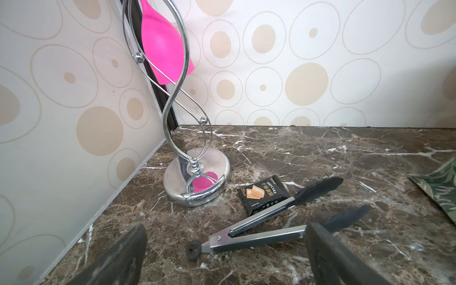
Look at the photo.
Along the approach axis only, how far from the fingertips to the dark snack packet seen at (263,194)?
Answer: 14.3 centimetres
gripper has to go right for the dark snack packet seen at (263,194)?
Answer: yes
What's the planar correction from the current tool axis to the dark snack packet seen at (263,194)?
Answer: 6.4 centimetres right; 11.0 centimetres down
